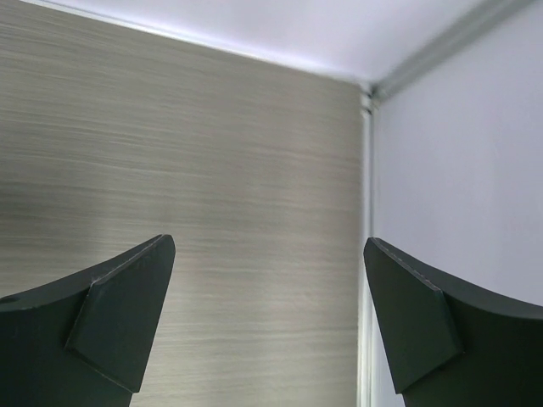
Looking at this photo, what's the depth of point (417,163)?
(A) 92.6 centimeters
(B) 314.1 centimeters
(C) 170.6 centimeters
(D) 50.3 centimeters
D

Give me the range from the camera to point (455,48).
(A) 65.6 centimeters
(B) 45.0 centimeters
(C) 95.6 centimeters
B

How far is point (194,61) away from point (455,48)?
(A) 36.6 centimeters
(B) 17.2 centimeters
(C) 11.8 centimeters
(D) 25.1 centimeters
A

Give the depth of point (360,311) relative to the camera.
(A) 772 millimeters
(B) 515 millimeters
B

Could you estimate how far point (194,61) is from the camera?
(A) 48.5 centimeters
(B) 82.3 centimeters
A

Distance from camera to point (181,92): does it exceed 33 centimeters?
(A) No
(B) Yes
B

